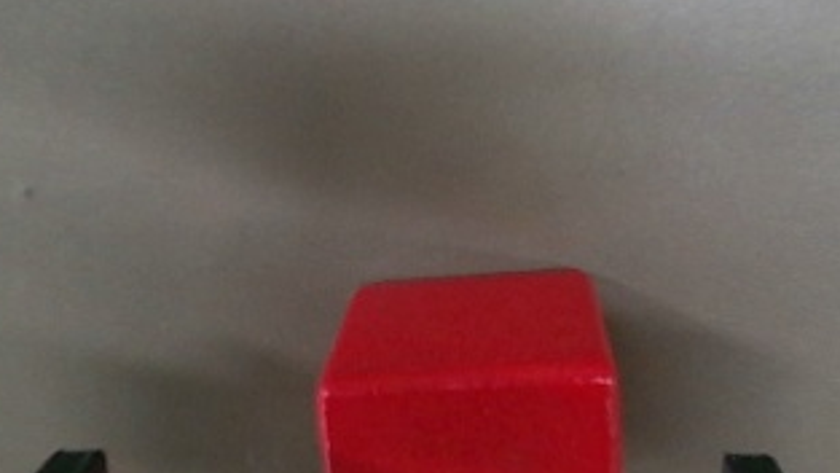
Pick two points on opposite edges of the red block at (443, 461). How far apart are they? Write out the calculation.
True size ≈ 4.8 cm
Opposite edges: (325, 470), (617, 448)
Size in pixels = √((617 - 325)² + (470 - 448)²) = 293 px
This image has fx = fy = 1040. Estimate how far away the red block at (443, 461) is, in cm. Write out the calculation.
Distance from the camera = focal length · true size / size in pixels = 1040 · 4.8 / 293 = 17.0 cm
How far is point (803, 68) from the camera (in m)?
0.210
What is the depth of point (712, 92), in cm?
21.1
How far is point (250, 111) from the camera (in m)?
0.213
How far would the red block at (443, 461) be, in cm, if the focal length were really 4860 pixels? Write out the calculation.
Distance from the camera = focal length · true size / size in pixels = 4860 · 4.8 / 293 = 79.6 cm
